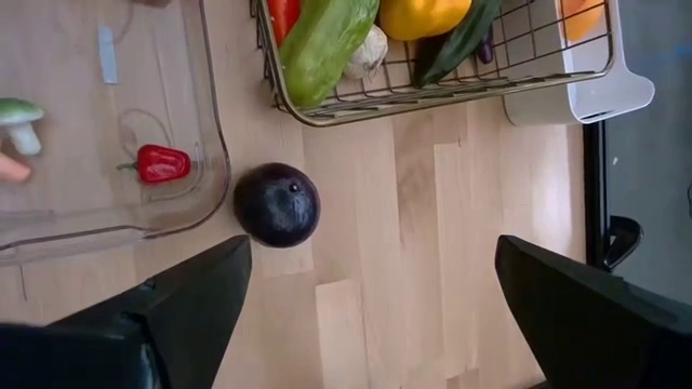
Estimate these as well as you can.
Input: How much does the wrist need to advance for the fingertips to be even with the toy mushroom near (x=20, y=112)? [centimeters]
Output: 12.2 centimeters in the pointing direction.
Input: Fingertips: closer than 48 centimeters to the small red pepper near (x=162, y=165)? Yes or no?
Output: Yes
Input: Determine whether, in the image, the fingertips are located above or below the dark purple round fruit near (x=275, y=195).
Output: In the image, the fingertips are below the dark purple round fruit near (x=275, y=195).
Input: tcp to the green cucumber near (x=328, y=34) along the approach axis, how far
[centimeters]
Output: Close to 17.1 centimeters.
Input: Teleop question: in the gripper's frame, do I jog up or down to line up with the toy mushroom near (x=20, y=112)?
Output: In the end effector's frame, pointing straight at the toy mushroom near (x=20, y=112) requires the gripper to move up.
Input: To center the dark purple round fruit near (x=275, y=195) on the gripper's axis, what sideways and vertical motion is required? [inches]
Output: The alignment correction needed for the dark purple round fruit near (x=275, y=195) in the end effector's frame is 2.4 inches to the left and 1.3 inches down.
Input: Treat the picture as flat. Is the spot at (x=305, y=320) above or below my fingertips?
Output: The spot at (x=305, y=320) appears below the fingertips in the picture.
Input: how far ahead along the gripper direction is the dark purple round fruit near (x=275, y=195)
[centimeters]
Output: The dark purple round fruit near (x=275, y=195) is 14.3 centimeters ahead.
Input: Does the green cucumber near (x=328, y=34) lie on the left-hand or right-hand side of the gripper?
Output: The green cucumber near (x=328, y=34)? left.
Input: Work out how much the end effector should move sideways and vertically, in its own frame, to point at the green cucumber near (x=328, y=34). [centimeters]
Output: To line the gripper up with the green cucumber near (x=328, y=34) in its own frame, it should move 2.2 centimeters to the left and 7.6 centimeters up.
